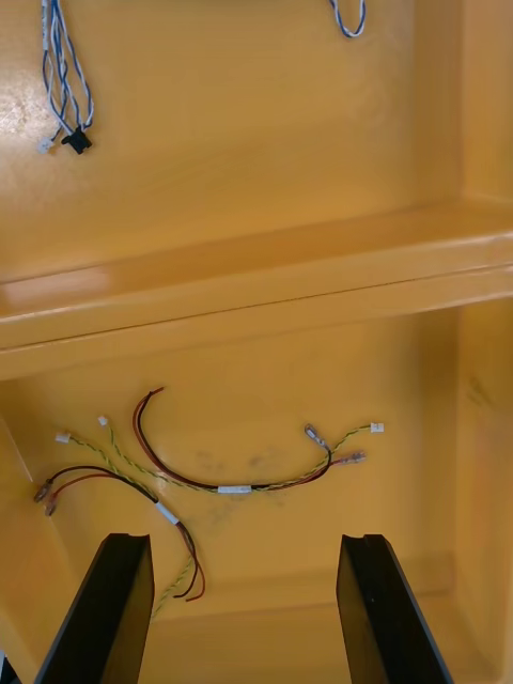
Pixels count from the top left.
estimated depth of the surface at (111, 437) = 283 millimetres
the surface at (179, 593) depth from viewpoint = 343 millimetres
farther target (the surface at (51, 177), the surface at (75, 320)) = the surface at (51, 177)
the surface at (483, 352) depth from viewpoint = 236 millimetres
